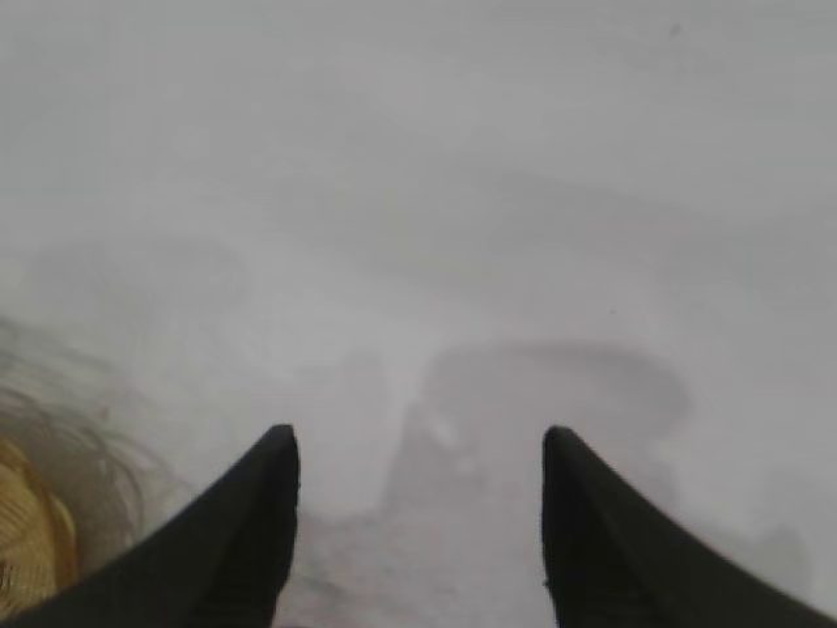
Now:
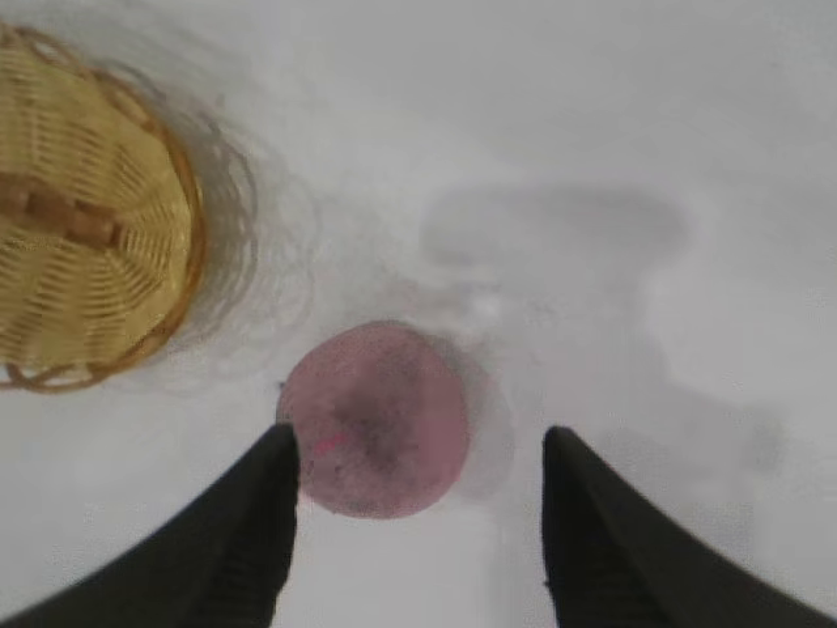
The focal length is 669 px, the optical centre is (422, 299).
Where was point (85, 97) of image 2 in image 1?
out of view
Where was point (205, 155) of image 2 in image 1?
[90, 470]
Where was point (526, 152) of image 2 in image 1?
[404, 424]
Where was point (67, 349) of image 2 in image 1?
out of view
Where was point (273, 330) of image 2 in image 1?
out of view
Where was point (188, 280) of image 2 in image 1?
out of view
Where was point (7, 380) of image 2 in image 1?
out of view
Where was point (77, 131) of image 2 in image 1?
out of view
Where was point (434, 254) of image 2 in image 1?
[327, 544]
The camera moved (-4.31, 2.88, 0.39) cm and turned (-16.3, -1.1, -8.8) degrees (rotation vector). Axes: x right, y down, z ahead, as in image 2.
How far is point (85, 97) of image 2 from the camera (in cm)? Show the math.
Same point in image 1: out of view, so can't triangulate
Estimated depth ≈ 26.2 cm
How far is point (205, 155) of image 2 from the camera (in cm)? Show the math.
Same point in image 1: (90, 470)
Lens distortion: small
With the camera's turn undone = (90, 470) rotated by (16.3, 1.1, 8.8) degrees = (105, 226)
Parallax in x = 105 − 205 = -100 px
Pixels from centre = 105 − 422 = -317 px
Depth = (focal length × move right − pixels from centre × move ahead) / parallax = (669 × (-4.31) − (-317) × 0.39) / (-100) = (-2883.39 − (-123.63)) / (-100) = -2759.76 / (-100) = 27.6 cm
